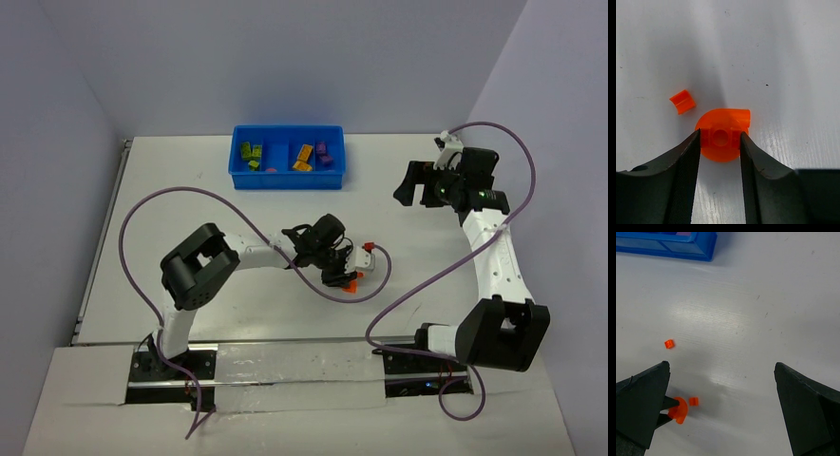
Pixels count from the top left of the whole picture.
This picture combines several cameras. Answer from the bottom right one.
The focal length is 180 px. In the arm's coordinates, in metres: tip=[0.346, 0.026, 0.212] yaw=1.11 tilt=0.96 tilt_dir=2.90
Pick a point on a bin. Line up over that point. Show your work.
Bin: at (701, 248)
Going straight down, the gripper lands at: (759, 358)
Gap right in the picture ~ -0.095 m
Gap up in the picture ~ 0.200 m
Picture right, in the arm's axes = (cos(yaw), sin(yaw)) = (cos(1.11), sin(1.11)) = (0.445, 0.896)
Picture up, in the arm's axes = (-sin(yaw), cos(yaw)) = (-0.896, 0.445)
Move = gap right * picture right + gap up * picture up = -0.095 * (0.445, 0.896) + 0.200 * (-0.896, 0.445) = (-0.221, 0.004) m
Target = tip + move = (0.346, 0.026) + (-0.221, 0.004) = (0.125, 0.030) m
Length of the move = sqrt((-0.221)**2 + 0.004**2) = 0.221 m
Lined up already (within 0.02 m)? 0.221 >= 0.02, so no
